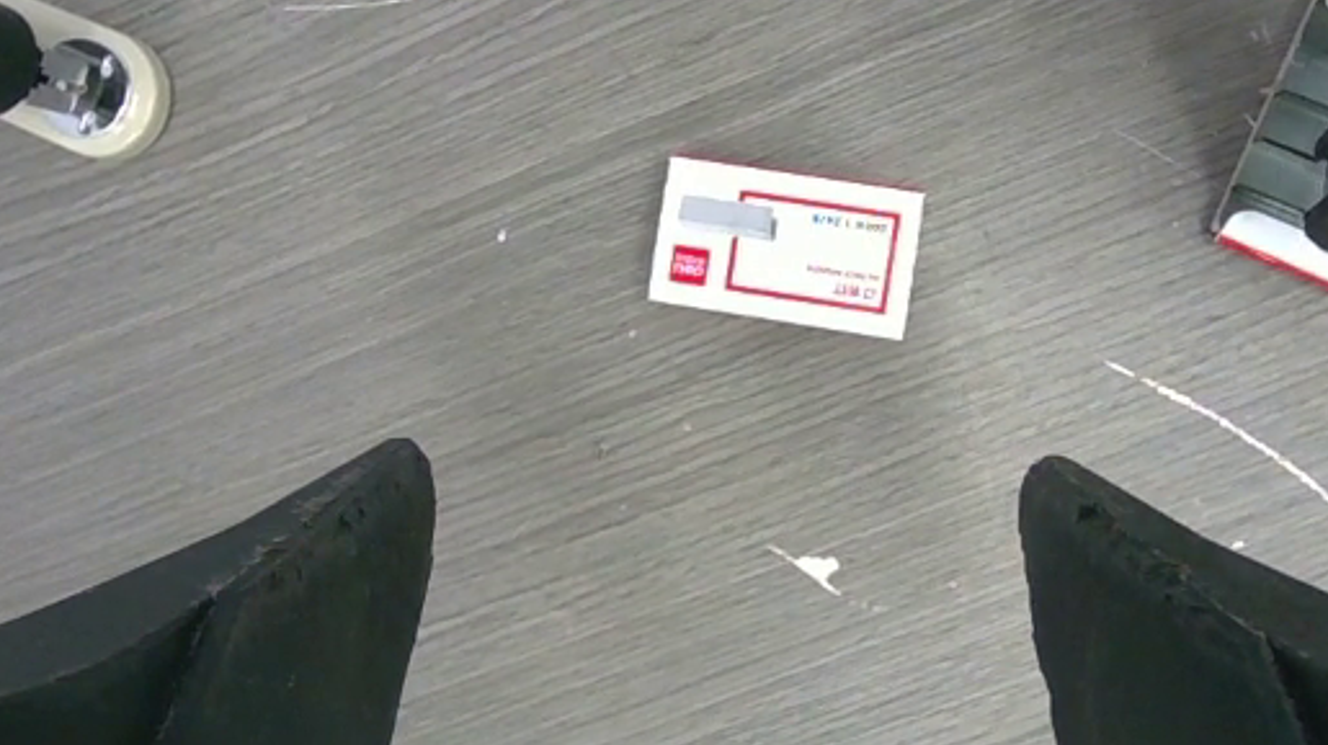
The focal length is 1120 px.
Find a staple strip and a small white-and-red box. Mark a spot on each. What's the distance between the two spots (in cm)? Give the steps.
Staple strip: at (725, 207), depth ≈ 29.4 cm
Small white-and-red box: at (787, 246), depth ≈ 29.3 cm
Offset in the image plane ≈ 1.9 cm
Depth offset = 29.4 − 29.3 = 0.1 cm
Distance = √(offset in the image plane² + depth offset²) = √(1.9² + 0.1²) = 1.9 cm
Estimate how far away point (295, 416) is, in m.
0.320
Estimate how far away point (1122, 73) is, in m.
0.295
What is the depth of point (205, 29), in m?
0.316
